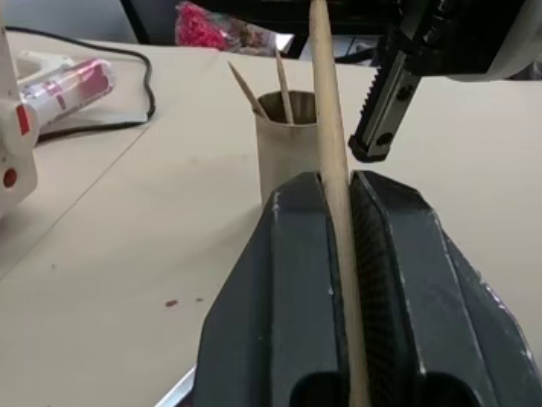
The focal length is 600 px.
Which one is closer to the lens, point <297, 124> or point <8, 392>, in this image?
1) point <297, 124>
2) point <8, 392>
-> 2
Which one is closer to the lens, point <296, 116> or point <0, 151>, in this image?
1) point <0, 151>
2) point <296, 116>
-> 1
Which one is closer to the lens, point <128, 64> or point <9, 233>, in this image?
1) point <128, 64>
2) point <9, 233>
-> 2
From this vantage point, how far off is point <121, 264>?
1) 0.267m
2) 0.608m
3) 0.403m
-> 3
